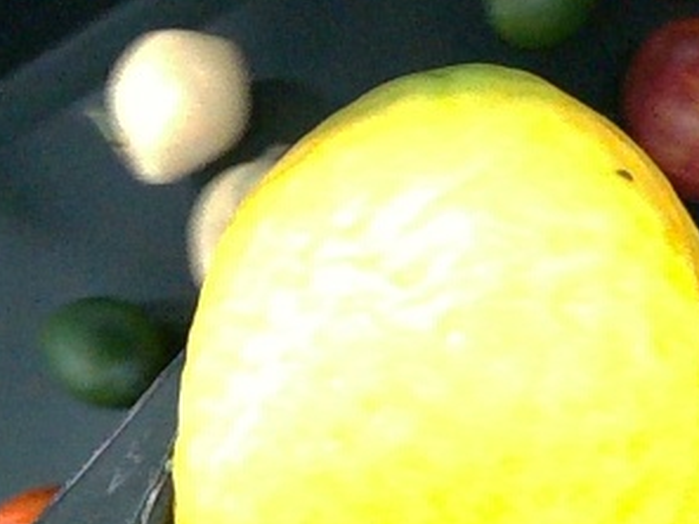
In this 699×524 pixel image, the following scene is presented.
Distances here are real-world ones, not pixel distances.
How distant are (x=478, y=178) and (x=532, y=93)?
0.013 meters

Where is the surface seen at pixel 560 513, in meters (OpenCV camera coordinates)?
(0.015, 0.018, 0.068)

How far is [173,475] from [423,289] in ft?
0.086

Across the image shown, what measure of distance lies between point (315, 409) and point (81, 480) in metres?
0.021

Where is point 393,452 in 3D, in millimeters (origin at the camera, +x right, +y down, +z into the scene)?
(3, 14, 69)

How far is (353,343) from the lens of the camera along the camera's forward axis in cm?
7.1

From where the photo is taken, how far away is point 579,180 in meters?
0.073

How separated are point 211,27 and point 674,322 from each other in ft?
1.952

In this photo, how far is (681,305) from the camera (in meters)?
0.073

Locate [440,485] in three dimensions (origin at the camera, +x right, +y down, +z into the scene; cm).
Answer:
(0.6, 1.6, 6.9)

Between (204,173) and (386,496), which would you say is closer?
(386,496)

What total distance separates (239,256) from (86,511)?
23mm

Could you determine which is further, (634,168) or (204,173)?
(204,173)

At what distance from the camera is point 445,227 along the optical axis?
0.071 meters

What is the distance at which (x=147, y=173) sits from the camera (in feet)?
1.835

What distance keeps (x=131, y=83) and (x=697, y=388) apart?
0.505 m

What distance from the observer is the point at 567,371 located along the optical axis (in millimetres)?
69

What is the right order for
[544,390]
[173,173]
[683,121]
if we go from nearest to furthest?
[544,390], [683,121], [173,173]

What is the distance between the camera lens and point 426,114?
78mm

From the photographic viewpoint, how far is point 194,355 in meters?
0.080

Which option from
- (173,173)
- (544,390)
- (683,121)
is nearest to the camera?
(544,390)

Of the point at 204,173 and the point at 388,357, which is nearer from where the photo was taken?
the point at 388,357

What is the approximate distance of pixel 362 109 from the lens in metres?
0.084
